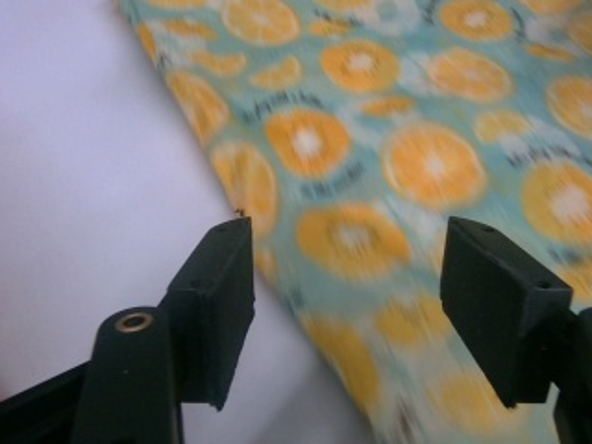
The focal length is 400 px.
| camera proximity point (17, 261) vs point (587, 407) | point (587, 407) |
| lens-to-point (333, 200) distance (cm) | 17.9 |
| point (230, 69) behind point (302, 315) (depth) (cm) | 7.0 |
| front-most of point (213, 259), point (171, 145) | point (213, 259) |
